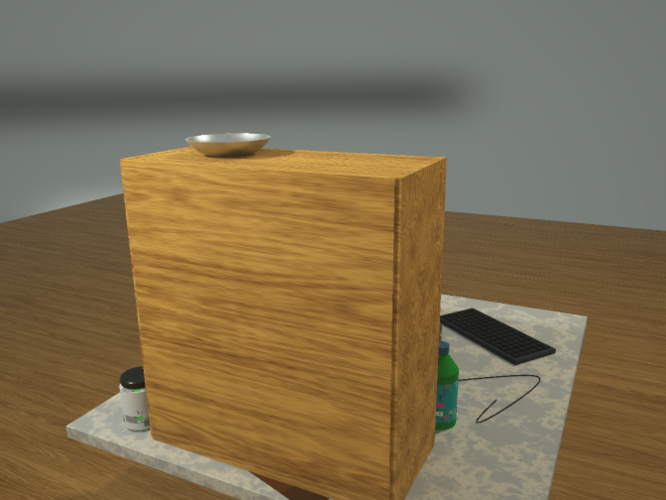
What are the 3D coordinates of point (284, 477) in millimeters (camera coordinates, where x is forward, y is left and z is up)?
(1004, 81, -382)

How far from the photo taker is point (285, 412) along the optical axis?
96.4cm

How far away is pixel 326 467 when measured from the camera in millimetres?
957

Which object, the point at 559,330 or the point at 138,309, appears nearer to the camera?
the point at 138,309

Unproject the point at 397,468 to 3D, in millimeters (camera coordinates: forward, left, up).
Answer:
(913, -99, -333)

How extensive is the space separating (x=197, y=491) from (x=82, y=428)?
86.5 centimetres

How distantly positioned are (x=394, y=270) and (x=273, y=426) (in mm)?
362

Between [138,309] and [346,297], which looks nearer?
[346,297]

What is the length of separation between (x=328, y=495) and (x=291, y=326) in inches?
11.48

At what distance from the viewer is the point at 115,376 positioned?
104.51 inches

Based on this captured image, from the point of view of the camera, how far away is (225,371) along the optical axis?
100.0 centimetres

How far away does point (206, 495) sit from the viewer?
1.901 m

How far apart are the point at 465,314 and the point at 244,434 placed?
825 millimetres

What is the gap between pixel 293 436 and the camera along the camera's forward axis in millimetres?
970

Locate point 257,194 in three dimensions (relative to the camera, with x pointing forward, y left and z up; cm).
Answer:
(87.8, 11.1, 8.1)

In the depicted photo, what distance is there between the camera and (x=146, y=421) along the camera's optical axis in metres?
1.150

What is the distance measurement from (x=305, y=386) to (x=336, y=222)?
0.274m

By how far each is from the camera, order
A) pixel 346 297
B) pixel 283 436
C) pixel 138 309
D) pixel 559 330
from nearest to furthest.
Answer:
1. pixel 346 297
2. pixel 283 436
3. pixel 138 309
4. pixel 559 330

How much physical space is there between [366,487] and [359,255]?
37.6 centimetres

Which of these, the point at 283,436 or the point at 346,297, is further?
the point at 283,436

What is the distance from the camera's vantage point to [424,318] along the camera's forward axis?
949 mm

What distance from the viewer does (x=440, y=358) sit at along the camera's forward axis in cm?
113.0

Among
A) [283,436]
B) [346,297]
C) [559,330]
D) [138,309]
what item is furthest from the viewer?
[559,330]
